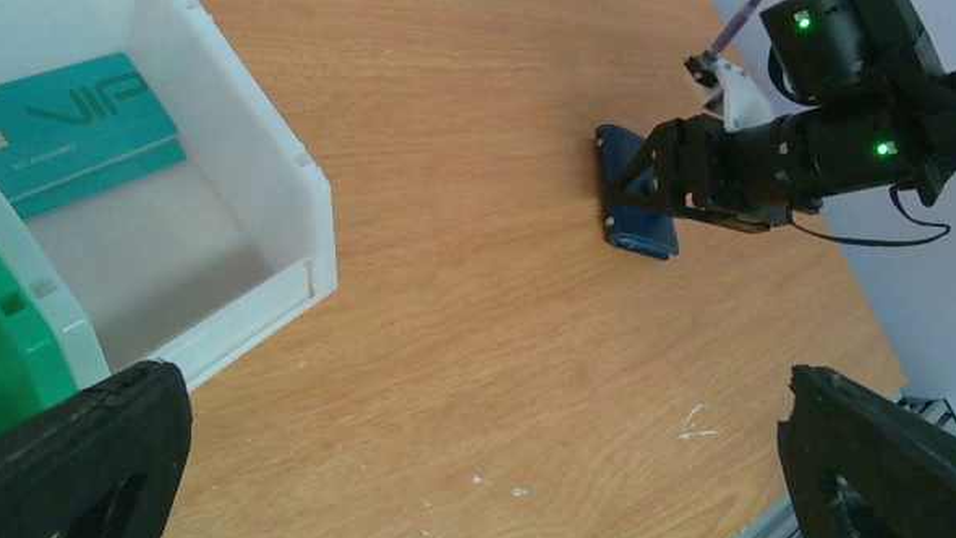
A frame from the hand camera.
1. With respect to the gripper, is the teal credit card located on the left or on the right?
left
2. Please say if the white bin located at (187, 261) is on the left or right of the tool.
left
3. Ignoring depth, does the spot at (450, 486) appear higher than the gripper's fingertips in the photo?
no
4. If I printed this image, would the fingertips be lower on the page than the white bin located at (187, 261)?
yes
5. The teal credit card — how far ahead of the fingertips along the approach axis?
8.1 inches
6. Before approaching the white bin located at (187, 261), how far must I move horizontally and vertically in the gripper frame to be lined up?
5.9 inches left, then 4.1 inches down
